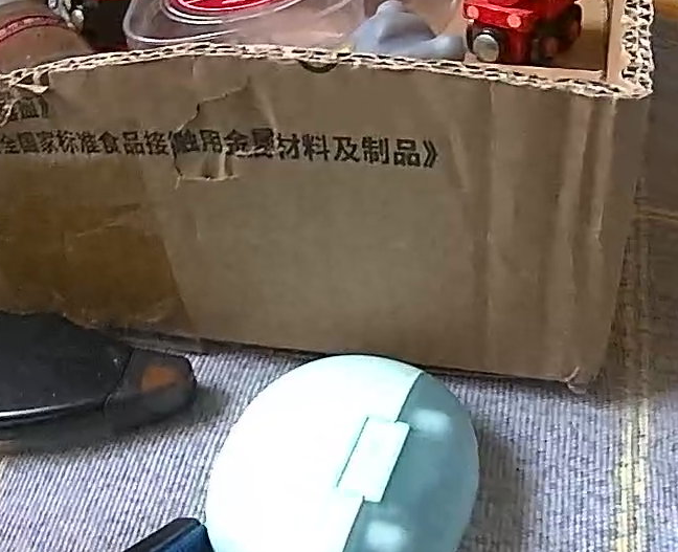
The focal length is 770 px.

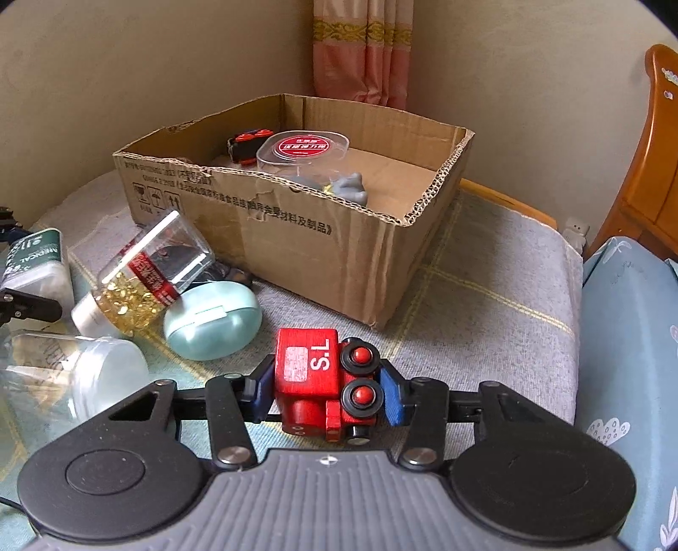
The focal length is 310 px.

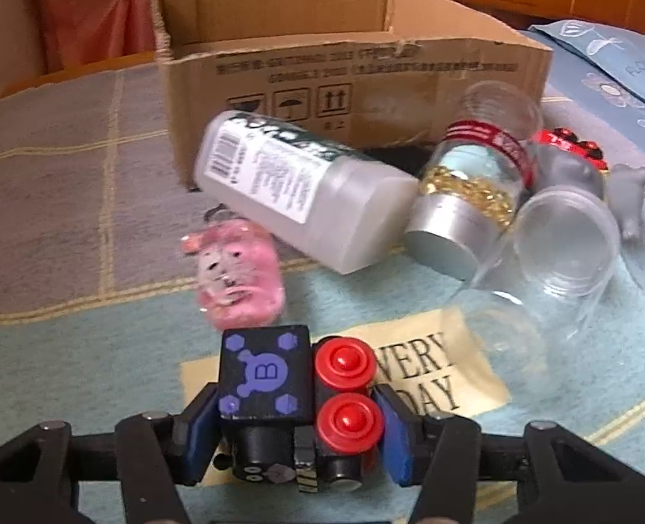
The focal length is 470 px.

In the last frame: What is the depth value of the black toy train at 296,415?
Around 12.6 centimetres.
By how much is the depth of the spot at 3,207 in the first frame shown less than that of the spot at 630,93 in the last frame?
62.6 centimetres.
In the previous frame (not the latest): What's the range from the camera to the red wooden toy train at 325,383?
Around 11.8 centimetres.
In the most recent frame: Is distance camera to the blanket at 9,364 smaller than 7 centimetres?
No.
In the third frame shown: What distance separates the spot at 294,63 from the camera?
Around 22.3 centimetres.
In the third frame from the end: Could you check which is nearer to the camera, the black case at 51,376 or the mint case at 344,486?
The mint case.
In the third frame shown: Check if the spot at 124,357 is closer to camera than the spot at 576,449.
No.
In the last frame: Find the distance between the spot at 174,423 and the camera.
Around 10.6 centimetres.
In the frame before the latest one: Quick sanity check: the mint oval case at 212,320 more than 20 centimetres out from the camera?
No.
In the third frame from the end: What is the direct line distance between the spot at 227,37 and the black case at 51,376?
Around 10.5 centimetres.
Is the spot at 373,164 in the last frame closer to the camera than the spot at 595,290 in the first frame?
No.
